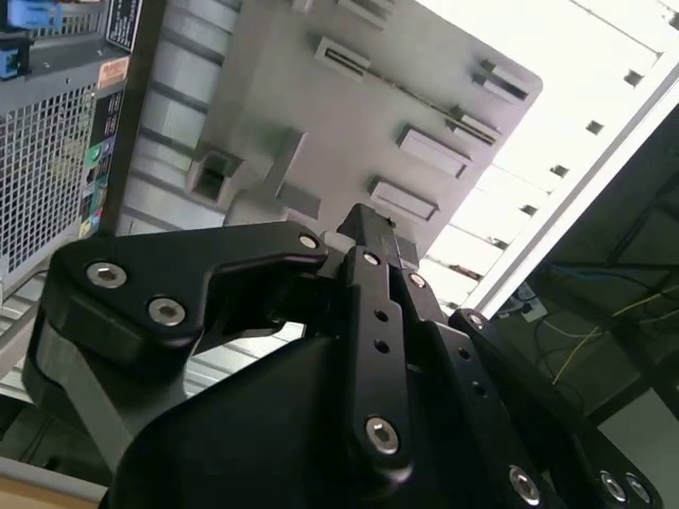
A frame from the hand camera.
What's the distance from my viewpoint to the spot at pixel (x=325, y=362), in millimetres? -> It's 86 millimetres away.
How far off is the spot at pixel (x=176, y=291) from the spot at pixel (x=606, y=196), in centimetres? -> About 135.3 centimetres, straight-line.
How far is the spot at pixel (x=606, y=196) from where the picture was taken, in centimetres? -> About 116.9 centimetres.
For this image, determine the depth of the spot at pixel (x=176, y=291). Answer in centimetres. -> The spot at pixel (x=176, y=291) sits about 7.9 centimetres away.
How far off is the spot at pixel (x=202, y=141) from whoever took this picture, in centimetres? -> Its depth is about 33.6 centimetres.
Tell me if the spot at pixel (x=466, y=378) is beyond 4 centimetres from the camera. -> Yes.
